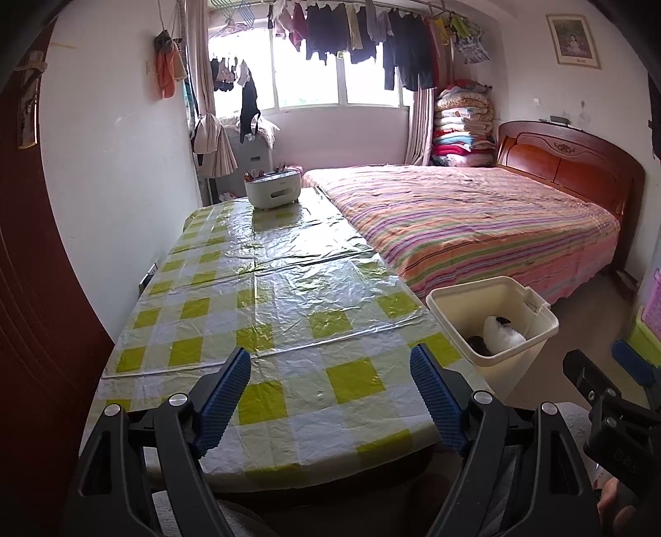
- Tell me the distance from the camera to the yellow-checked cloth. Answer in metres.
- 0.422 meters
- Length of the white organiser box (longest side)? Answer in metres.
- 0.203 meters
